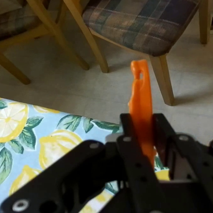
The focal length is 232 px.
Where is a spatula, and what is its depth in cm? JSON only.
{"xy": [141, 92], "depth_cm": 16.7}
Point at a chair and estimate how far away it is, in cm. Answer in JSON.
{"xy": [147, 16], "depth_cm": 80.3}
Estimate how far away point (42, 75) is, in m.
1.50
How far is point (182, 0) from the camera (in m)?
0.79
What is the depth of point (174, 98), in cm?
113.4
